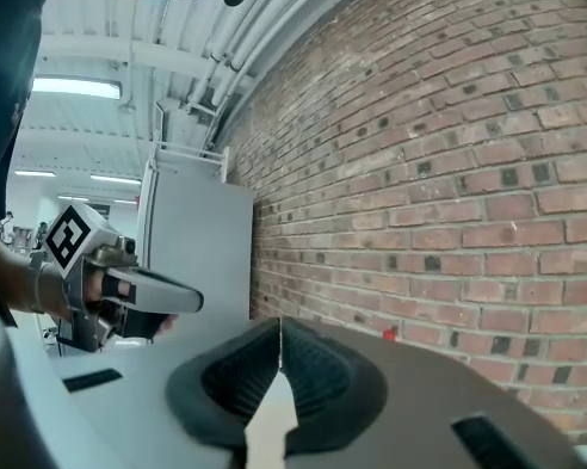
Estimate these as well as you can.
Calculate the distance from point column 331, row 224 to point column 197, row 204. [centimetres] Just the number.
60.8
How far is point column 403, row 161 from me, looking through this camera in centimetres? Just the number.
43.8
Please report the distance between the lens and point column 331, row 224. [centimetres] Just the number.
63.3
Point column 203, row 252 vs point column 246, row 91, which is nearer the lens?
point column 203, row 252
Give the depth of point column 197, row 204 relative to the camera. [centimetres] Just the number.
77.2
